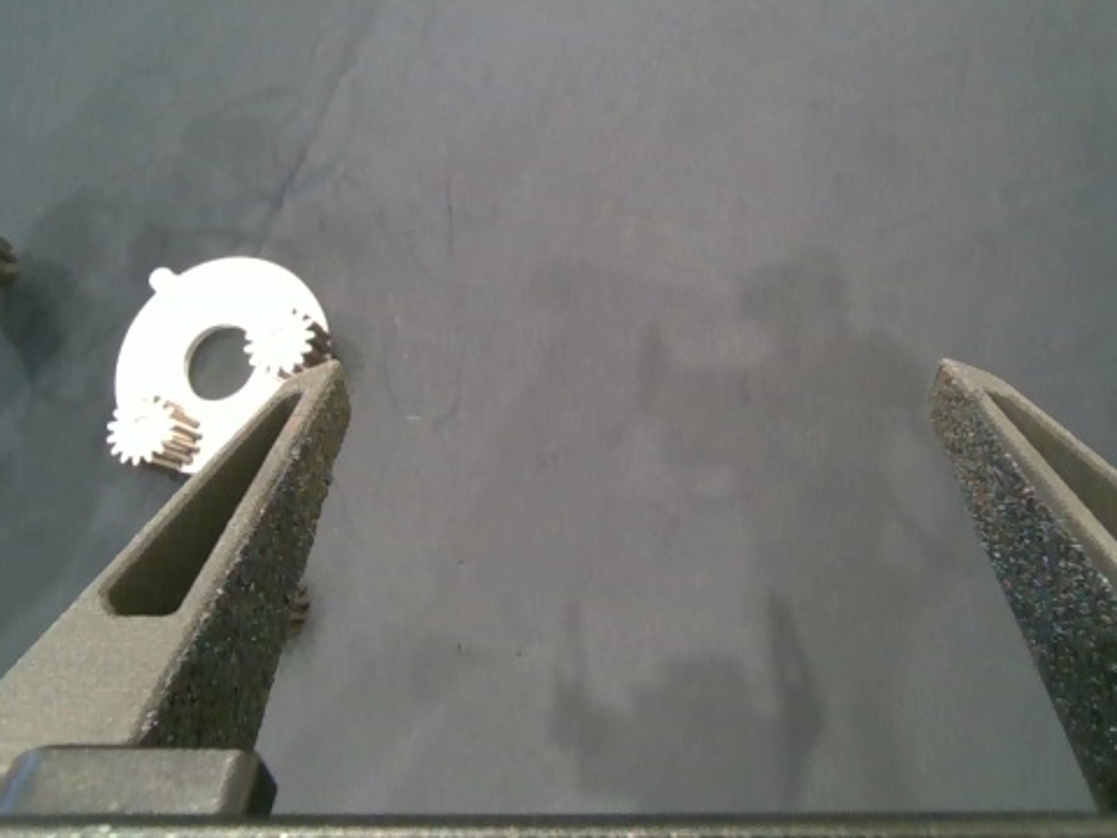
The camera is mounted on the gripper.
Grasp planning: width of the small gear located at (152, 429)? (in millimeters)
49
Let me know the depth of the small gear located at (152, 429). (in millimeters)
423
